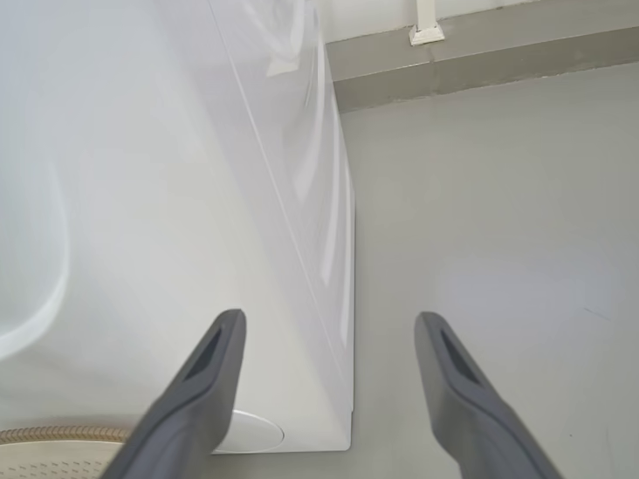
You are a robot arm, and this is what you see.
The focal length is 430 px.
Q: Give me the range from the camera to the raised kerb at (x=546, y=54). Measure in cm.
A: 78.9
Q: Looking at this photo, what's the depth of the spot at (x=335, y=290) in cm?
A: 39.8
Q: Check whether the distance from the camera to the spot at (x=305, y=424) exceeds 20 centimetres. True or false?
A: True.
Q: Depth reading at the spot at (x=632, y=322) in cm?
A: 43.7
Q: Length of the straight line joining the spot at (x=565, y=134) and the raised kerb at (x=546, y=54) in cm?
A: 20.4
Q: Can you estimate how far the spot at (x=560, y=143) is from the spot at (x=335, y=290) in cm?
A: 49.9
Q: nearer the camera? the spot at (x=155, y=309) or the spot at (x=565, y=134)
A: spot at (x=155, y=309)
